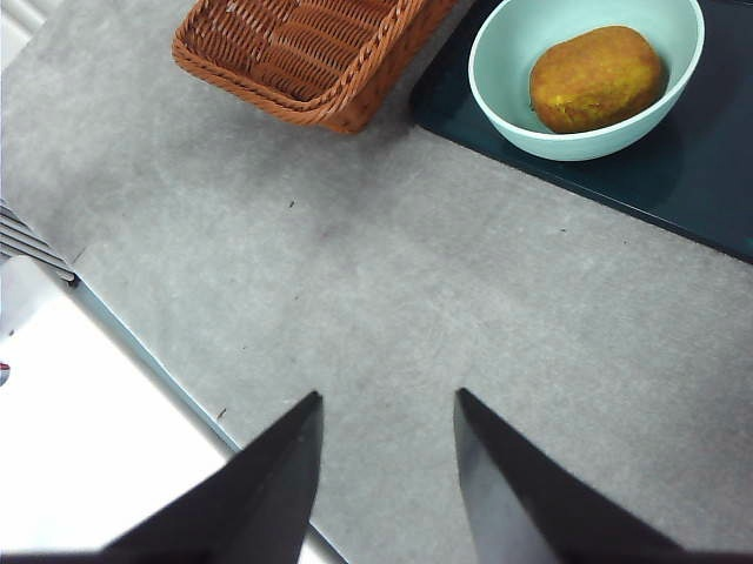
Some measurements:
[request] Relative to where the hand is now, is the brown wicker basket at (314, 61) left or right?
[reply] left
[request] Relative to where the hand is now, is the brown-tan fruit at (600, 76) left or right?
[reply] right
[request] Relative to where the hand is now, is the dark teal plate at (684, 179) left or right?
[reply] right
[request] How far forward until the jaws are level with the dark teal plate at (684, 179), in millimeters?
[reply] ~194mm
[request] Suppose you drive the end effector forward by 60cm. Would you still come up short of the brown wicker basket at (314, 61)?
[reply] no
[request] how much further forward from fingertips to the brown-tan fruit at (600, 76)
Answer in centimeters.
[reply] ~20.9cm
